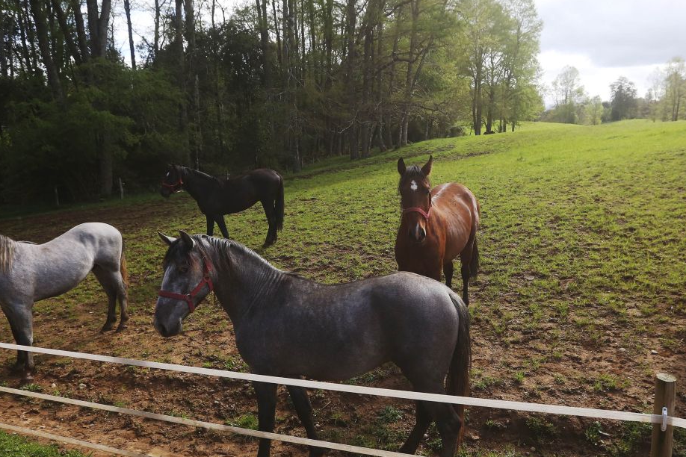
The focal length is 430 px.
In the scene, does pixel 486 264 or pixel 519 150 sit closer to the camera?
pixel 486 264

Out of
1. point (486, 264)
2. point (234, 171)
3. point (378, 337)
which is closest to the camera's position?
point (378, 337)

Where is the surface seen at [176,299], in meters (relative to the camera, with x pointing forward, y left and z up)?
(3.24, 1.21, -0.54)

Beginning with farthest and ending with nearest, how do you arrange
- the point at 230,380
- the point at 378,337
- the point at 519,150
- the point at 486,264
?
the point at 519,150
the point at 486,264
the point at 230,380
the point at 378,337

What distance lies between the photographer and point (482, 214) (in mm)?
10529

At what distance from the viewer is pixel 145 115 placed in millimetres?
18893

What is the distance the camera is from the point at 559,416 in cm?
373

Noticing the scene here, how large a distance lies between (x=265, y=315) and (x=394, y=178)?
1344 centimetres

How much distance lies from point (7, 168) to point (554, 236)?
20.7 m

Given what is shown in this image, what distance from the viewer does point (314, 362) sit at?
10.6 ft

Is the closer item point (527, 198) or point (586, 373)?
point (586, 373)

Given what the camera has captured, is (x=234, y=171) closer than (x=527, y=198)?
No

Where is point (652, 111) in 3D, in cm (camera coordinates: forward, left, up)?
(6337, -4806, 1805)

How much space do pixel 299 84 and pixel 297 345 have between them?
22921 millimetres

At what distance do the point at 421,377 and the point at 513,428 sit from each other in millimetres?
1398

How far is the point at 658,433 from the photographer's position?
1.79m

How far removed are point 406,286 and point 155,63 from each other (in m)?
26.5

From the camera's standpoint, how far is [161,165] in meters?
22.1

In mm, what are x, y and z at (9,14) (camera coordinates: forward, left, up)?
(24674, 17518, 11252)

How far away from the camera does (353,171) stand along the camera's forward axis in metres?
20.4

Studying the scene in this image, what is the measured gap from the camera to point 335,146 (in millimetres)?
35586

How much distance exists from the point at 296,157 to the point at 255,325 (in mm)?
19793

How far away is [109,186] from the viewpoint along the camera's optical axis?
19181 millimetres
